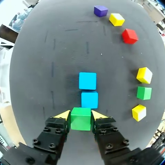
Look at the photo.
Under 20 centimeters from the camera, the cubes seen at x=87, y=81?
[A] Yes
[B] No
A
How far away does the green cube seen at x=80, y=120 sit from the point where this was shot?
[A] 10 centimeters
[B] 5 centimeters
[C] 21 centimeters
A
So how far away from us is the spot at x=64, y=127 in this picture?
[A] 10 centimeters
[B] 14 centimeters
[C] 7 centimeters
C
what depth is the spot at x=138, y=65 at
[A] 79 centimeters
[B] 45 centimeters
[C] 15 centimeters
[D] 26 centimeters
C
Which has the lower depth value, the spot at x=103, y=121 or the spot at x=125, y=35?
[A] the spot at x=103, y=121
[B] the spot at x=125, y=35
A
How much distance separates the camera from the spot at x=34, y=87?
[A] 17 centimeters
[B] 24 centimeters
A
